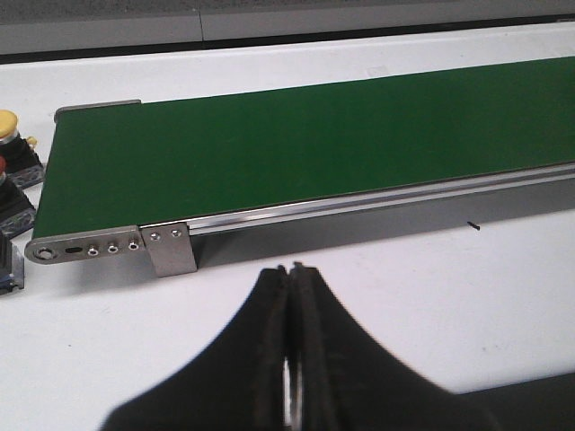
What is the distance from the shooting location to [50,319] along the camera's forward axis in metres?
0.35

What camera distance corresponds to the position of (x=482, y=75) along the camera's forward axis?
0.47 m

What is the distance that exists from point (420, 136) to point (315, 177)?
0.11 meters

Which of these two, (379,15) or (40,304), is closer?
(40,304)

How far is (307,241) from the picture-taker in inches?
16.12

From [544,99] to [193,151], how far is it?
1.132 feet

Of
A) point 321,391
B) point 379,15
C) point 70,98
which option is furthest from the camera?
point 379,15

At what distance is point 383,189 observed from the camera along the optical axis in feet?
1.18

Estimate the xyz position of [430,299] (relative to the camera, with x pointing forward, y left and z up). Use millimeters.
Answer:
(372, -120, -87)

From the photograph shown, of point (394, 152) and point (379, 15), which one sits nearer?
point (394, 152)

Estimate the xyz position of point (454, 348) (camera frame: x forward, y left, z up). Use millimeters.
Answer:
(346, -129, -119)

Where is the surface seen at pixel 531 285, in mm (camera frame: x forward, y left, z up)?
(383, -210, -78)

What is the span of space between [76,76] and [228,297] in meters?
0.38

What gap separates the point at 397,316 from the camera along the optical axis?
1.187 ft

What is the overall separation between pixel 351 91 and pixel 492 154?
5.78 inches

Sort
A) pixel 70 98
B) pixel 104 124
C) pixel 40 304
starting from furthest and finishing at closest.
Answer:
pixel 70 98, pixel 104 124, pixel 40 304

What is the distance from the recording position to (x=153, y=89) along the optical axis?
553mm

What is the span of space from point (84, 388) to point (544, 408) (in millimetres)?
326

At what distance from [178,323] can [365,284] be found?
159 millimetres

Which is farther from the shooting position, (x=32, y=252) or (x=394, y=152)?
(x=394, y=152)

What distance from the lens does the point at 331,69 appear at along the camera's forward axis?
592 millimetres

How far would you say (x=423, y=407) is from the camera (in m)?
0.06

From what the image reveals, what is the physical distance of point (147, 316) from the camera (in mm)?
357
